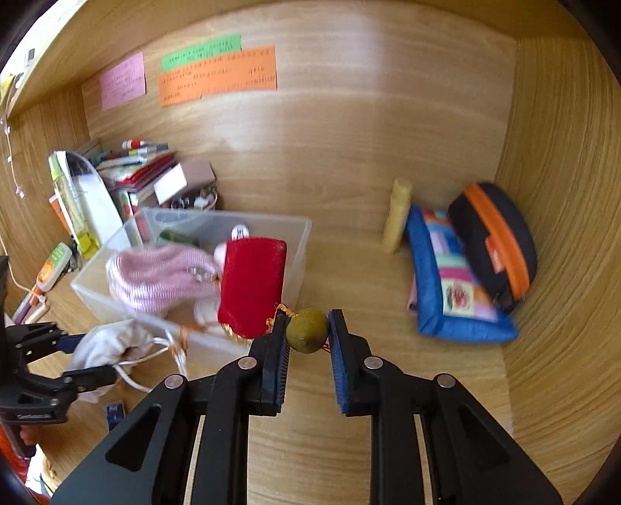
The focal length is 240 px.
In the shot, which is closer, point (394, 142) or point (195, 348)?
point (195, 348)

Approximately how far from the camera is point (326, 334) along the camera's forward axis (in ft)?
0.337

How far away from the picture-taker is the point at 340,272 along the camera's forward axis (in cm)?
29.5

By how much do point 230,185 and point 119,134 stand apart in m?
0.279

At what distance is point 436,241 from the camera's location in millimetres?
233

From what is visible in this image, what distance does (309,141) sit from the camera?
0.955 ft

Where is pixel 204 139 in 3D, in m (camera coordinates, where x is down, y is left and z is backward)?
(-0.183, 0.158, -0.311)

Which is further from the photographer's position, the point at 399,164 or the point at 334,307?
the point at 399,164

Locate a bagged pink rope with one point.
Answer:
(155,276)

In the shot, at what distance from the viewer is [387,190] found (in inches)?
12.23

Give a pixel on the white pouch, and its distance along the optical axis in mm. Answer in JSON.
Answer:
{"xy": [109, 342], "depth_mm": 140}

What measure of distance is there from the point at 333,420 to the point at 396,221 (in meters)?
0.230

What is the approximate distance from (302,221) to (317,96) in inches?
6.40

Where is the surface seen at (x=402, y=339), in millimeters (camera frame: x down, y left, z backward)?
(83, -98, -221)

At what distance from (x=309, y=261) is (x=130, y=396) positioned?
0.270 m

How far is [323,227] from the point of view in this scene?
0.367 metres

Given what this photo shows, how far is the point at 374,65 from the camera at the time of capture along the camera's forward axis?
205mm

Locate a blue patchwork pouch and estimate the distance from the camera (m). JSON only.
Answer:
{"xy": [446, 279], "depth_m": 0.197}

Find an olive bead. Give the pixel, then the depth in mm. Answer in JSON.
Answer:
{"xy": [307, 330], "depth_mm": 98}

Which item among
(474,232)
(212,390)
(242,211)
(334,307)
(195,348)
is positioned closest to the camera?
(212,390)

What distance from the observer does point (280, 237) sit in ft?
0.889

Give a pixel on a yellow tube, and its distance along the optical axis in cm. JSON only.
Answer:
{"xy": [396, 213], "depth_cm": 27.4}

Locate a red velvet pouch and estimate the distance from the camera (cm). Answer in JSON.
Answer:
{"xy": [252, 283], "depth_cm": 14.1}
